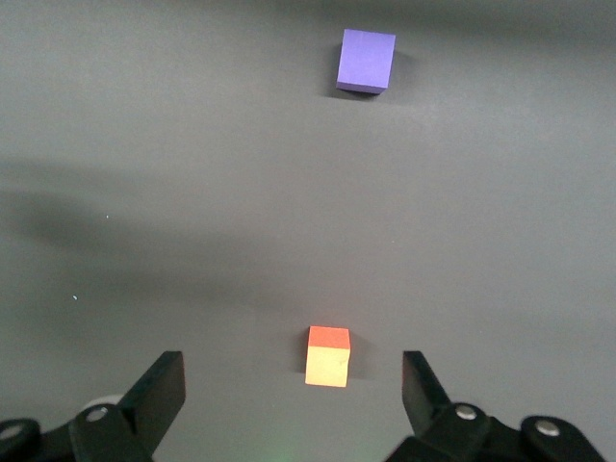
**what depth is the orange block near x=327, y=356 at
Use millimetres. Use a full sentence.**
From where the picture was taken, the orange block near x=327, y=356 is about 532 mm away.

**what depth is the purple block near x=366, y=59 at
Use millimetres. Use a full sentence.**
From where the picture was taken, the purple block near x=366, y=59 is about 440 mm away.

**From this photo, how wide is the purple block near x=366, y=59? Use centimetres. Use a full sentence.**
From the image, the width of the purple block near x=366, y=59 is estimated at 6.1 cm.

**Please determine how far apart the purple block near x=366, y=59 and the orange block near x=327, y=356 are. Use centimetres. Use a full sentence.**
The real-world distance between the purple block near x=366, y=59 and the orange block near x=327, y=356 is approximately 39.6 cm.

